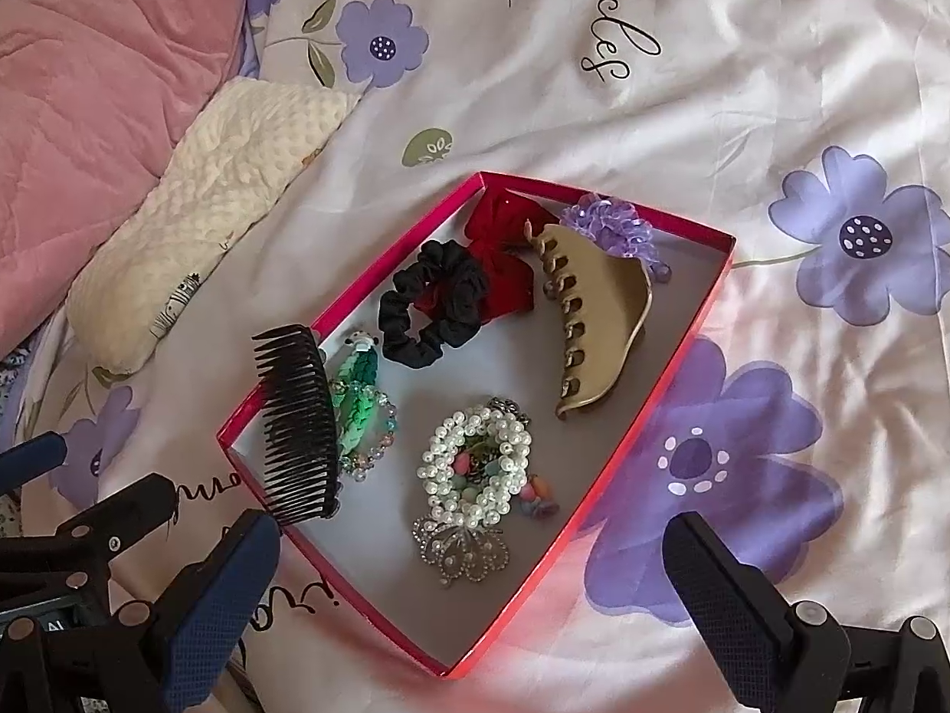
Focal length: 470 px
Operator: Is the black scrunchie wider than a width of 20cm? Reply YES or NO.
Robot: NO
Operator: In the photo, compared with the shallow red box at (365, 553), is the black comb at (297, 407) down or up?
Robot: up
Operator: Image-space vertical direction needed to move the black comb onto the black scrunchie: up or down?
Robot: up
